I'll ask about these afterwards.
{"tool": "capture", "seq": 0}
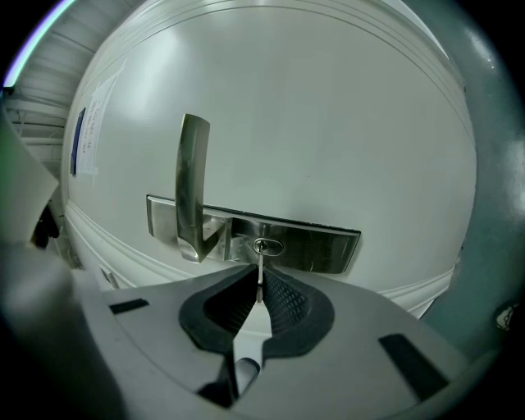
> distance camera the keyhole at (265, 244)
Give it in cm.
14.9 centimeters.
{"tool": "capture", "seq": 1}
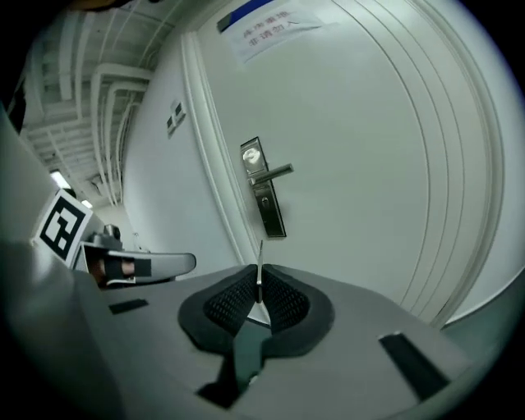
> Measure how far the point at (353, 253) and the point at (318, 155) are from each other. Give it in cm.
My estimate is 30.6 centimeters.
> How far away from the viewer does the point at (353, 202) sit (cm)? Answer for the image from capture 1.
Its depth is about 28.0 centimeters.
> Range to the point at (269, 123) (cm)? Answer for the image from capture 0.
It's about 13.1 centimeters away.
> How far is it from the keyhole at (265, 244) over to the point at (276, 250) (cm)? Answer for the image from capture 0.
I get 1.7 centimeters.
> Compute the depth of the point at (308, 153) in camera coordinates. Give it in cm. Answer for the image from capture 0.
Looks like 13.5 centimeters.
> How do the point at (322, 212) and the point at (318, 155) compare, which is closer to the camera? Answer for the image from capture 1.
The point at (318, 155), I think.
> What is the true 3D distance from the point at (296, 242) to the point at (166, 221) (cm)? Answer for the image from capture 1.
It's about 111.6 centimeters.
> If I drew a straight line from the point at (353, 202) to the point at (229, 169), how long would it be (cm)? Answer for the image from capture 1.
Estimated: 40.3 centimeters.
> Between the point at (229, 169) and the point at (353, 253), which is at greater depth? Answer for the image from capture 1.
The point at (229, 169).
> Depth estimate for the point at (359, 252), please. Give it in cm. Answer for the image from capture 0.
Depth: 15.6 centimeters.
